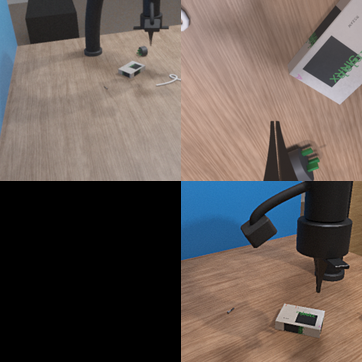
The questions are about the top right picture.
The box @ (347,49) lies to the gripper's right.
To line up with the plug @ (303,164), the gripper must shift right.
The image puts the box @ (347,49) at a depth of 22 cm.
